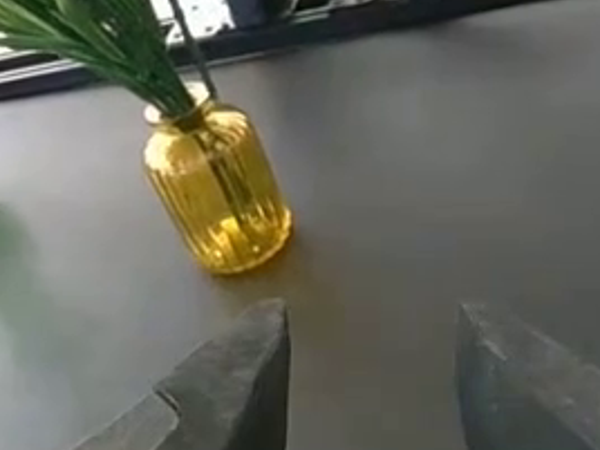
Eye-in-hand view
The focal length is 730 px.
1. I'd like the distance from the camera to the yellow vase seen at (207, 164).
Approximately 14.5 inches.
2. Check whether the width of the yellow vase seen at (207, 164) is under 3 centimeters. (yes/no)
No.
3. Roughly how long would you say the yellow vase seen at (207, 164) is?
Approximately 3.6 inches.
